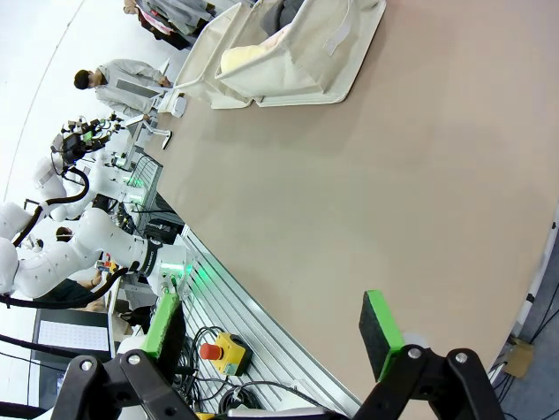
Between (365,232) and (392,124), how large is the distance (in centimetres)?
13.7

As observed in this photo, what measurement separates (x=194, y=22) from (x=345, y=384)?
2601 mm

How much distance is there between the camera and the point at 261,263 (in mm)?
488

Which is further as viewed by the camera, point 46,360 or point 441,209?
point 46,360

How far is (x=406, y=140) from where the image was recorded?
34.1cm

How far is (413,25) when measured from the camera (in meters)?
0.372

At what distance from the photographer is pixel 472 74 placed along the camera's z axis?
28.7 cm

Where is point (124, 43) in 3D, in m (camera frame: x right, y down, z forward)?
(-2.420, -2.608, 4.124)

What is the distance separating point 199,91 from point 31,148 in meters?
4.663

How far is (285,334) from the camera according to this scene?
613 mm

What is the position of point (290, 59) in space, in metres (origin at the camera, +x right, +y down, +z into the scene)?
(0.014, -0.197, 0.389)

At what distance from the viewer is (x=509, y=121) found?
0.244 meters

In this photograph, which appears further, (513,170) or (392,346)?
(513,170)

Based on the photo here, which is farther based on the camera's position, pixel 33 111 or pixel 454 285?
pixel 33 111

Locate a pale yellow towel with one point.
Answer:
(247, 56)

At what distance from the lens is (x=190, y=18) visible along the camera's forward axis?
2163mm

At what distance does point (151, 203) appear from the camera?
1931 millimetres

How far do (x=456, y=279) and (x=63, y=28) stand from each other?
554.8cm
